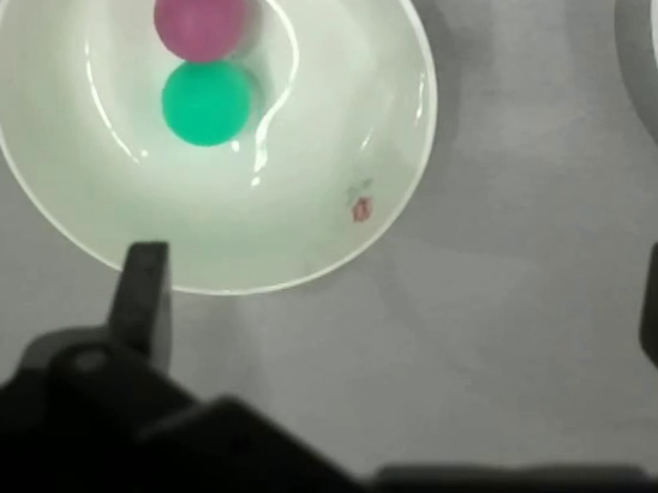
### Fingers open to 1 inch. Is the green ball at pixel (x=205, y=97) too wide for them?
yep

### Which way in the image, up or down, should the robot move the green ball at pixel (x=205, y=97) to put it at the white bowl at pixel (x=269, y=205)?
down

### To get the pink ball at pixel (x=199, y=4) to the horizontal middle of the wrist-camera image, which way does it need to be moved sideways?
right

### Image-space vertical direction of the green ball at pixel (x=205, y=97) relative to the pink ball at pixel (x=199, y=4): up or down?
down

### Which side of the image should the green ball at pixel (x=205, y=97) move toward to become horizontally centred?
right

